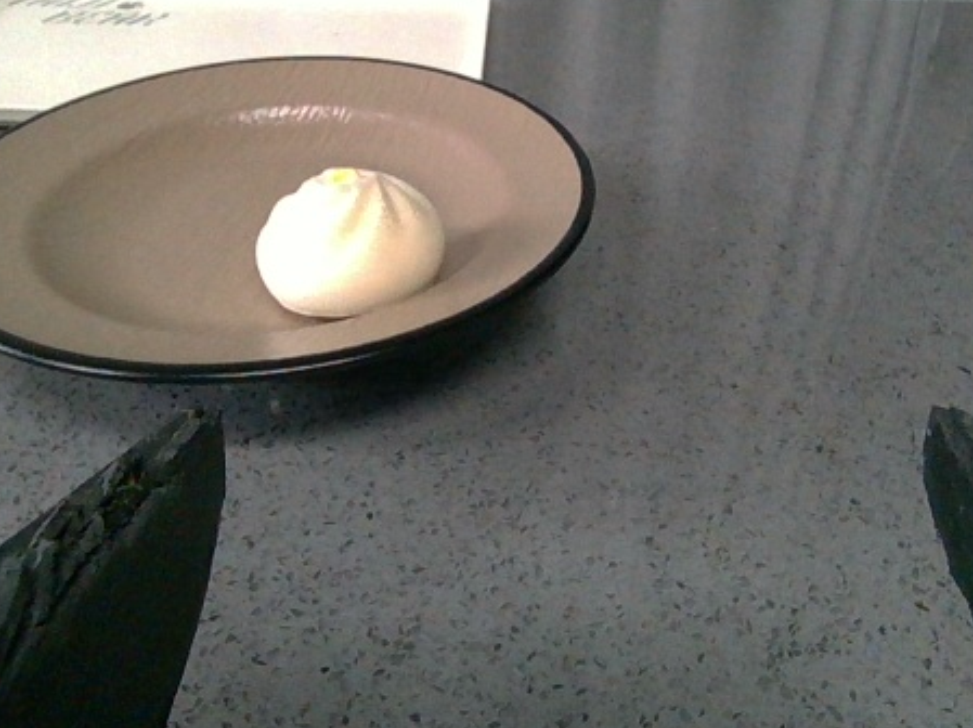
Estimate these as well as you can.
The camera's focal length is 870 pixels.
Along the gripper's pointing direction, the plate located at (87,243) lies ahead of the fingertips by 0.183 m.
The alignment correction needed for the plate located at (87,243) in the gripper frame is 0.148 m to the left and 0.083 m down.
